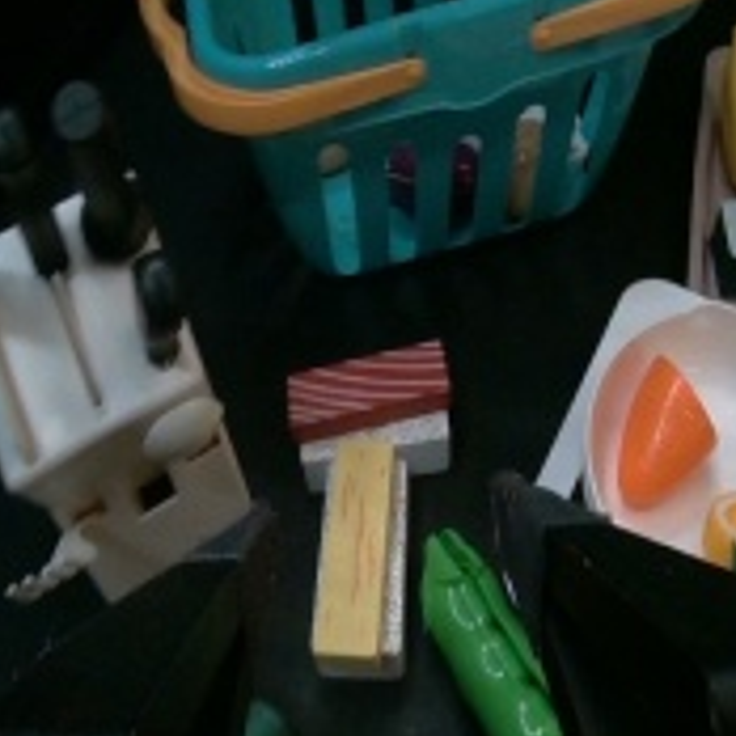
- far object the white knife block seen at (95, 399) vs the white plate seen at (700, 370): the white plate
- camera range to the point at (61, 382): 8 inches
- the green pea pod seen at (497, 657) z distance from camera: 9 inches
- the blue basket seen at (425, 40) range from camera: 11 inches
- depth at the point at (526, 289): 14 inches
